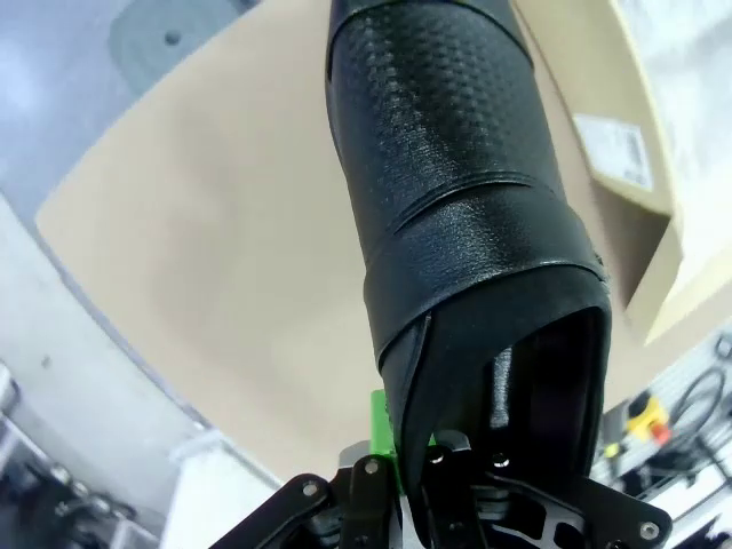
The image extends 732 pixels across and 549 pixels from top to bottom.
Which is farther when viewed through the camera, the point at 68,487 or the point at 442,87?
the point at 68,487

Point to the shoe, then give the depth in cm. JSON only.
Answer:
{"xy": [459, 205], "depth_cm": 9.3}

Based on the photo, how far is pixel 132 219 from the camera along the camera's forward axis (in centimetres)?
31.9

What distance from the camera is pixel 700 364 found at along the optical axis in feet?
2.219

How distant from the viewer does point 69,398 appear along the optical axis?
1.524 m

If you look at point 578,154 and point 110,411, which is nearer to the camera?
point 578,154

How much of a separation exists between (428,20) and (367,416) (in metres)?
0.412

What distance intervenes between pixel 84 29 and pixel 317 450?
1.378 m

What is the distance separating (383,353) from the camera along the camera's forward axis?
0.331 feet

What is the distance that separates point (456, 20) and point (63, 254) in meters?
0.394

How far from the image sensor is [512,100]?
103mm

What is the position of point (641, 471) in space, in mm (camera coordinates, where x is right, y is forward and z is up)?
(708, 839, -496)

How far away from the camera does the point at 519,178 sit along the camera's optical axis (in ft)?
0.315

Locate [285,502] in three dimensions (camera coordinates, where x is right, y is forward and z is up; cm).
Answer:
(-2.1, 9.3, -5.5)

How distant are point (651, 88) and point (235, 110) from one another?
0.291 meters

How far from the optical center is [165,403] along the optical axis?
1.549m

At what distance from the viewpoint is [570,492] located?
0.269 feet

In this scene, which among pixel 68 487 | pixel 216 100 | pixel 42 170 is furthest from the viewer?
pixel 68 487
